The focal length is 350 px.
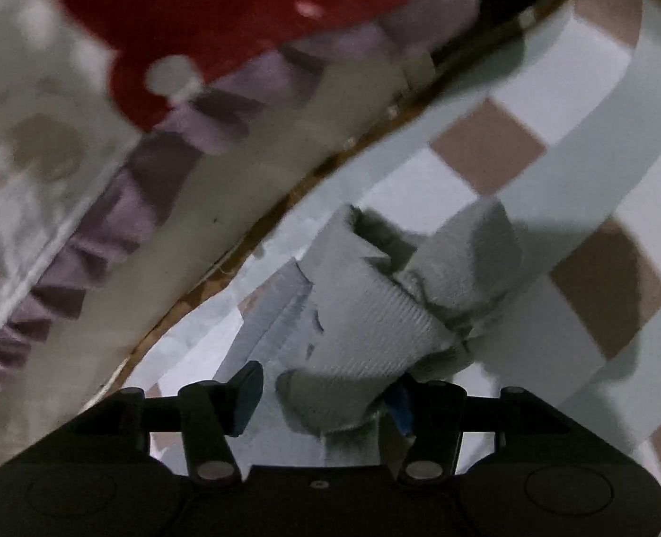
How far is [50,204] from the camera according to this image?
14.7cm

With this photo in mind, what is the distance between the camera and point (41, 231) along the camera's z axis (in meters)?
0.152

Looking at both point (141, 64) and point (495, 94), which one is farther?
point (495, 94)

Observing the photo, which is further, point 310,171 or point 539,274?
point 310,171

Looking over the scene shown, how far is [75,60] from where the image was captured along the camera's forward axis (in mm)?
113

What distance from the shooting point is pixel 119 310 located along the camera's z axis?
263 mm

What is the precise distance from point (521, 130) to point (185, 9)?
0.210 metres

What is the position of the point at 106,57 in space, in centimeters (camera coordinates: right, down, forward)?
(-10.2, -10.2, 12.3)

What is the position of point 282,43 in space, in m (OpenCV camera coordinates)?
(-0.023, -0.115, 0.157)

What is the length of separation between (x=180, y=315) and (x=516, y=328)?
274mm

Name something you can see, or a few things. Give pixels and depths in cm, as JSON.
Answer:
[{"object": "white fleece blanket", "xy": [16, 196], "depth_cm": 12.9}]

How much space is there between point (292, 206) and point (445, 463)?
0.240 metres

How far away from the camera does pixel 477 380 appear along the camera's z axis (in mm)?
183

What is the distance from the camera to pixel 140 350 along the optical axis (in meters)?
0.326

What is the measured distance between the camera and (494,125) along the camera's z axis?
0.707ft

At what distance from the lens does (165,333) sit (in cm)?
31.6

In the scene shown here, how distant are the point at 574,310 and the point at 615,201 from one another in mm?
75

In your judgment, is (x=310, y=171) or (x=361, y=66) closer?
(x=361, y=66)
